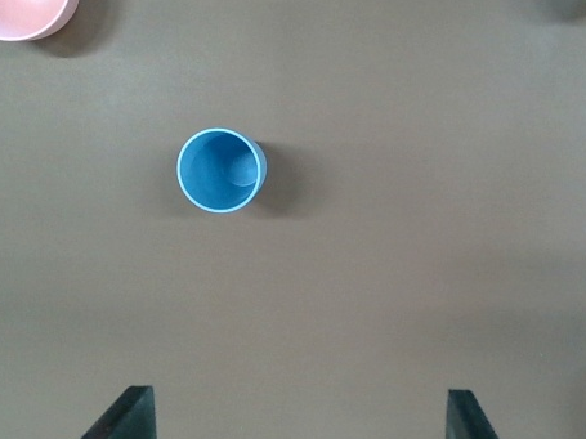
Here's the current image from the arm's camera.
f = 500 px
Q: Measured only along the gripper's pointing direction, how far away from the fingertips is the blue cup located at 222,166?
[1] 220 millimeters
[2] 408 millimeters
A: 2
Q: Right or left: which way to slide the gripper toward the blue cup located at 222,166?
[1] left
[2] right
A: 1
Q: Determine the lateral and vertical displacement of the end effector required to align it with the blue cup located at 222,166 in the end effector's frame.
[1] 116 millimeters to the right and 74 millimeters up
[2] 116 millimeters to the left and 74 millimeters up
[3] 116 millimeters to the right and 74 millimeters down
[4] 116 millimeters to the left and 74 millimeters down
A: 2
